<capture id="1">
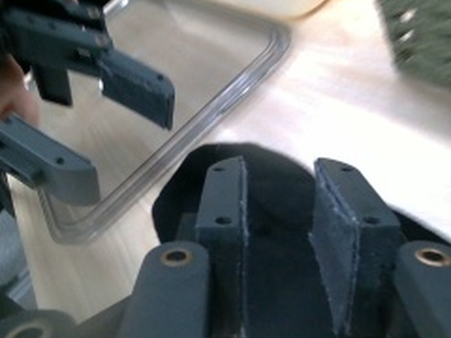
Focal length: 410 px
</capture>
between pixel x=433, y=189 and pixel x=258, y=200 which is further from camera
Pixel x=258, y=200.
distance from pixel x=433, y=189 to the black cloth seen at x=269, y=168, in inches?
Approximately 3.1 inches.
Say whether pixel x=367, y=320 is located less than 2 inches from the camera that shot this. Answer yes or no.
No.
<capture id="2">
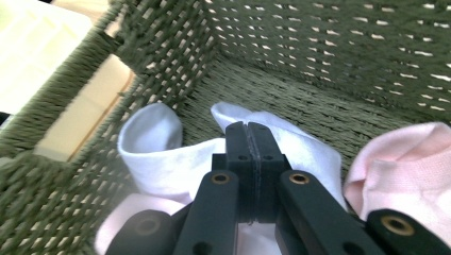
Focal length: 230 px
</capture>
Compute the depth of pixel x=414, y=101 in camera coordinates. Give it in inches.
Approximately 6.4 inches.
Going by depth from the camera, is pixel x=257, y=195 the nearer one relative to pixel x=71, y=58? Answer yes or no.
Yes.
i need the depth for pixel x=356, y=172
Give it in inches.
Approximately 5.8 inches.
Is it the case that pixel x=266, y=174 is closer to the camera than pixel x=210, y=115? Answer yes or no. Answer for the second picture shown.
Yes.
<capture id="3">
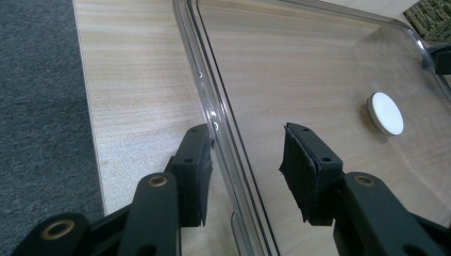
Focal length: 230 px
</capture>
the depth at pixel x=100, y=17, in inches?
Approximately 4.7 inches.
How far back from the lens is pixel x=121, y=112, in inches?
Approximately 4.1 inches.
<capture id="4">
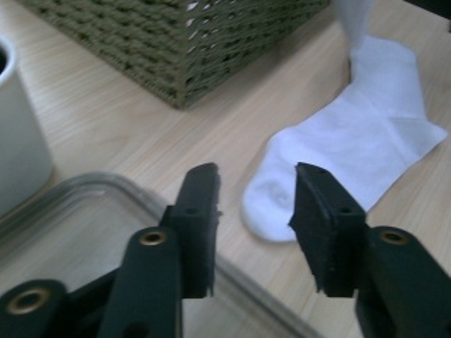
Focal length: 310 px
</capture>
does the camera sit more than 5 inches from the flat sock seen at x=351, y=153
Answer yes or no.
Yes.
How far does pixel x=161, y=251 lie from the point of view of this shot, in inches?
Approximately 2.6 inches.
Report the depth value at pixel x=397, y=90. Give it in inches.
Approximately 10.9 inches.
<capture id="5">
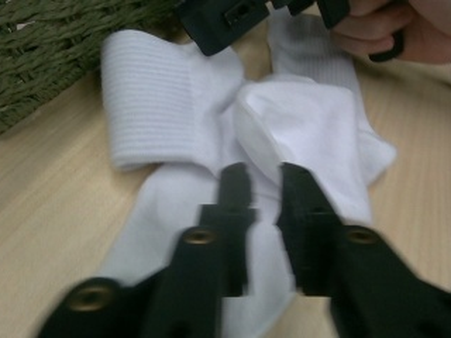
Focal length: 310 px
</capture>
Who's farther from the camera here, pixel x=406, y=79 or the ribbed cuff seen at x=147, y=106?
Pixel x=406, y=79.
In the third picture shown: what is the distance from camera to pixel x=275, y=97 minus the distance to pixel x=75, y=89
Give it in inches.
Approximately -22.7 inches.
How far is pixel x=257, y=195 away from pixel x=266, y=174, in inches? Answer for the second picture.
Approximately 0.3 inches.
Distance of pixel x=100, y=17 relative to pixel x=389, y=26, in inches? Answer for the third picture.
Approximately 12.7 inches.
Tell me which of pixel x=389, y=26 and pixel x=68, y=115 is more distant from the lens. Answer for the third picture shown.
Pixel x=68, y=115.
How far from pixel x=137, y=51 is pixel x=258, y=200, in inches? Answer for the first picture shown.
Approximately 9.5 inches.
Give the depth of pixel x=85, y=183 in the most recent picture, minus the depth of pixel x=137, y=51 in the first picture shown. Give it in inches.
-9.5 inches.
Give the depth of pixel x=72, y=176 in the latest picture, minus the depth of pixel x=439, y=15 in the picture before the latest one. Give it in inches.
-11.6 inches.
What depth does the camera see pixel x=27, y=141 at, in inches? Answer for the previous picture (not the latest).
Approximately 5.8 inches.
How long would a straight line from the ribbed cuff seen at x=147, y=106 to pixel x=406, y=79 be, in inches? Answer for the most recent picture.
Approximately 8.8 inches.
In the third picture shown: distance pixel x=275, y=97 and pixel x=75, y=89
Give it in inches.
Approximately 30.8 inches.
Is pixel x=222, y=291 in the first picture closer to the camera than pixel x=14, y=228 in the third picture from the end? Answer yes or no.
Yes.
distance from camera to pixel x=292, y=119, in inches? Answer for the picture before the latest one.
Approximately 9.6 inches.
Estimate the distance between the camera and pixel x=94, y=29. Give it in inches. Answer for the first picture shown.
Approximately 8.0 inches.
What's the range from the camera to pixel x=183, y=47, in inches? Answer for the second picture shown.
Approximately 8.0 inches.
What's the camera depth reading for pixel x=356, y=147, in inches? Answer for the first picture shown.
Approximately 7.5 inches.
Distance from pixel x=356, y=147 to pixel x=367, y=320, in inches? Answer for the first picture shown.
Approximately 5.0 inches.
